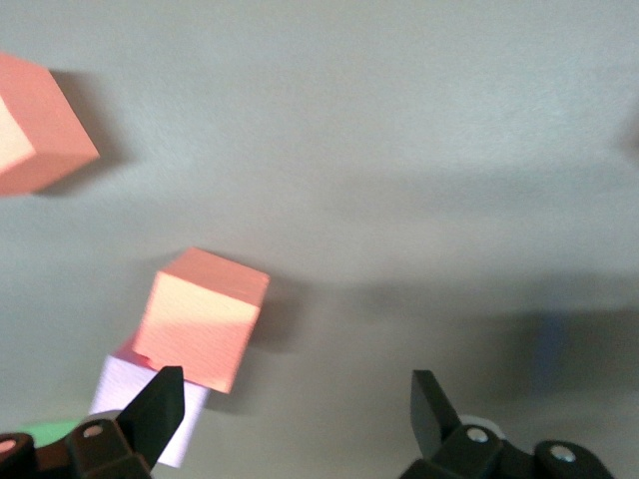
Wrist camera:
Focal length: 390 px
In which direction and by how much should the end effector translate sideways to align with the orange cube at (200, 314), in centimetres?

6.0 cm left

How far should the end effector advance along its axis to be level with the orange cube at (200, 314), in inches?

about 2.3 in

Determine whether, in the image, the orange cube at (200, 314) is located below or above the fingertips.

above

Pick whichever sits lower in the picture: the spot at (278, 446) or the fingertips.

the spot at (278, 446)

